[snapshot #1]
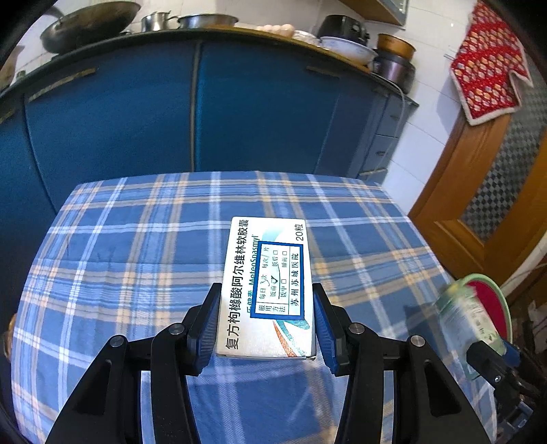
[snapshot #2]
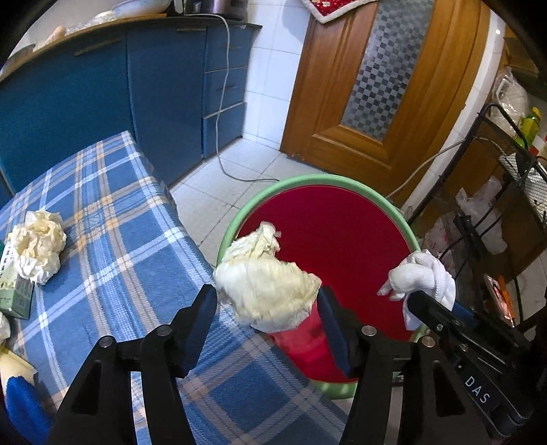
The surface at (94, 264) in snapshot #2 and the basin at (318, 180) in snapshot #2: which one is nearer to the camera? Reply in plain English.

The surface at (94, 264) in snapshot #2 is the nearer one.

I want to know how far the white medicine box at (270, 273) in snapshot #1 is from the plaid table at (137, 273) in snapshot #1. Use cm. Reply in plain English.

That's roughly 13.5 cm.

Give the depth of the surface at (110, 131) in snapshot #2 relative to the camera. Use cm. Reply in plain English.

That's 45.9 cm.

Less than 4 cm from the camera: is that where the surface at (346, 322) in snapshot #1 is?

No.

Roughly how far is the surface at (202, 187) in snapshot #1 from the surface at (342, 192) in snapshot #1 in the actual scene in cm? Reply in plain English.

Close to 21.2 cm.

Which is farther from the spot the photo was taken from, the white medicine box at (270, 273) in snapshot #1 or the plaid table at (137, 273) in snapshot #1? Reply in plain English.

The plaid table.

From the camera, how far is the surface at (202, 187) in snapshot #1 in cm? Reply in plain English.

26.9 cm or so.

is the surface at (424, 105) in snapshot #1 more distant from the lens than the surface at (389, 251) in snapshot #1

Yes.

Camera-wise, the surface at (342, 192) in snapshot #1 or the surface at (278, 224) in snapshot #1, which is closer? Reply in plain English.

It looks like the surface at (278, 224) in snapshot #1 is nearer.

